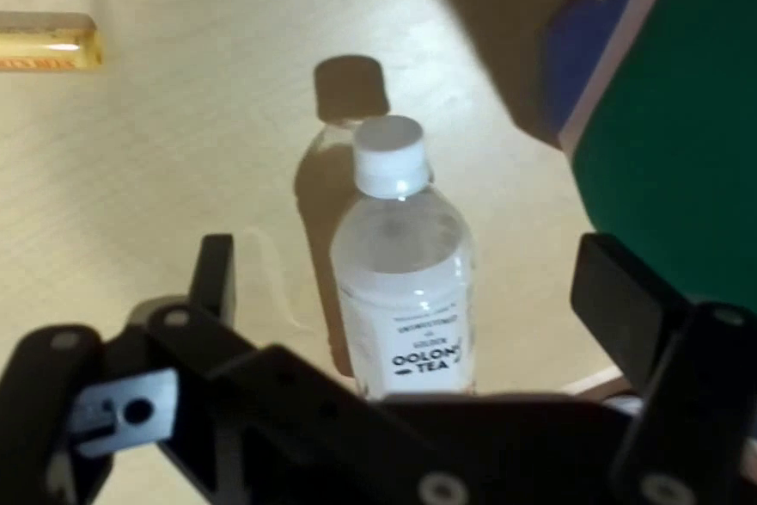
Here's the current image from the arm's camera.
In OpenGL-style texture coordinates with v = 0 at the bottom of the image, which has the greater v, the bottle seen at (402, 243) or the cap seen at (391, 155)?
the cap

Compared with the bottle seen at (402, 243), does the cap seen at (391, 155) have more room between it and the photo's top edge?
no

